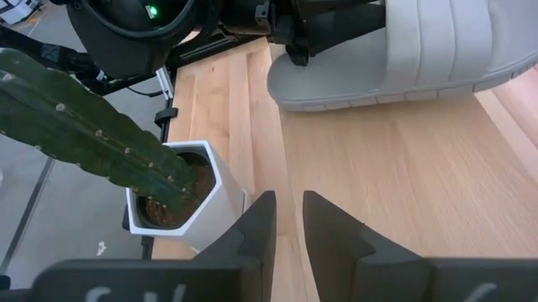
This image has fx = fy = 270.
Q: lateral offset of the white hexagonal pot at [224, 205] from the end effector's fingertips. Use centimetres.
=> Roughly 6.3 cm to the left.
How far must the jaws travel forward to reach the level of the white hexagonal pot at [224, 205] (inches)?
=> 8.0 in ahead.
